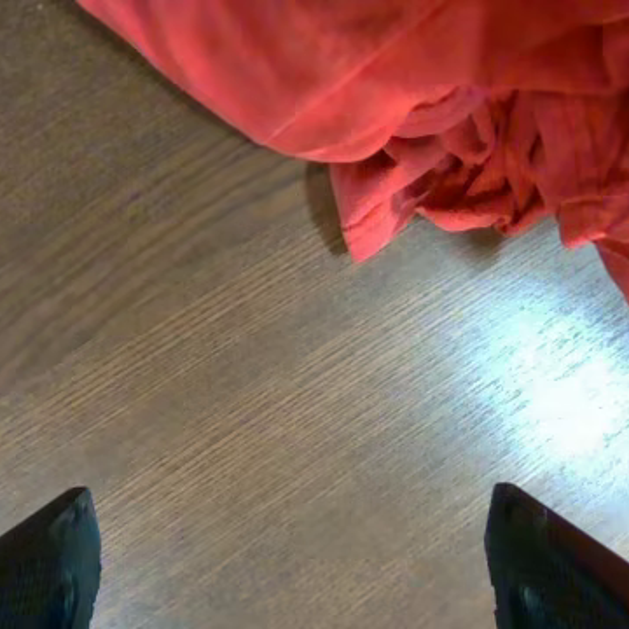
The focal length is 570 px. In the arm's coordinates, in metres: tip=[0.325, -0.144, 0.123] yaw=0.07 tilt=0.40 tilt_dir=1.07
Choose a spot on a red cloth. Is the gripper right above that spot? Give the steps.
Red cloth: pixel (495, 112)
Going straight down, the gripper lands at: (219, 361)
Error right in the image ≈ 0.095 m
Error up in the image ≈ 0.094 m
Image right, in the arm's axes = (cos(yaw), sin(yaw)) = (cos(0.07), sin(0.07)) = (0.998, 0.070)
Image up, in the arm's axes = (-sin(yaw), cos(yaw)) = (-0.070, 0.998)
Move = error right * image right + error up * image up = 0.095 * (0.998, 0.070) + 0.094 * (-0.070, 0.998) = (0.088, 0.100) m
New position = tip + move = (0.325, -0.144) + (0.088, 0.100) = (0.413, -0.044) m
Length of the move = sqrt(0.088^2 + 0.100^2) = 0.133 m
Lined up (within 0.02 m)? 0.133 >= 0.02, so no
